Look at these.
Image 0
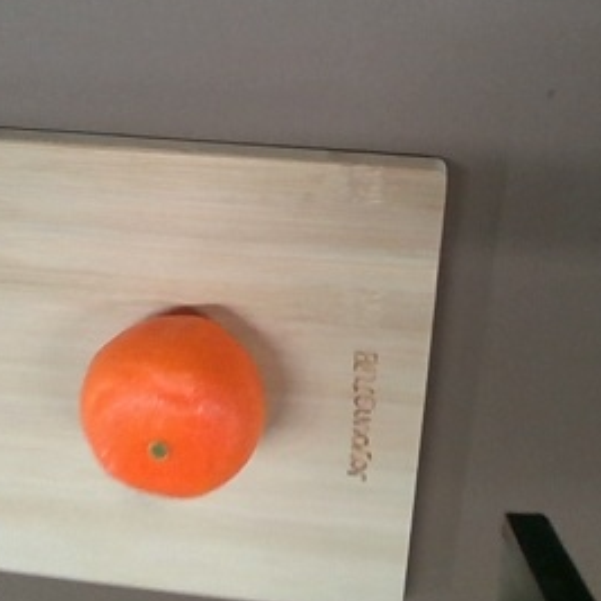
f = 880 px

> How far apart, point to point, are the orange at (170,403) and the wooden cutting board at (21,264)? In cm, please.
9.9 centimeters
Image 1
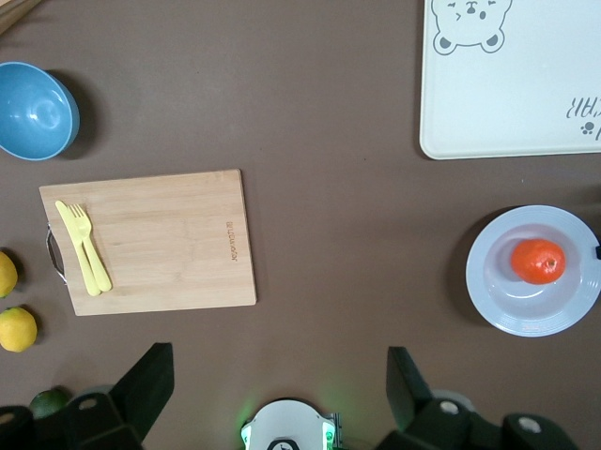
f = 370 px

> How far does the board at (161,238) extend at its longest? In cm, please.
35.3 centimeters
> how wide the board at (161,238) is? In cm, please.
23.9 centimeters
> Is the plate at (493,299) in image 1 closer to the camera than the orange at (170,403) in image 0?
No
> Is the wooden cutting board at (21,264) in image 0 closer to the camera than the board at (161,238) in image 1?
Yes
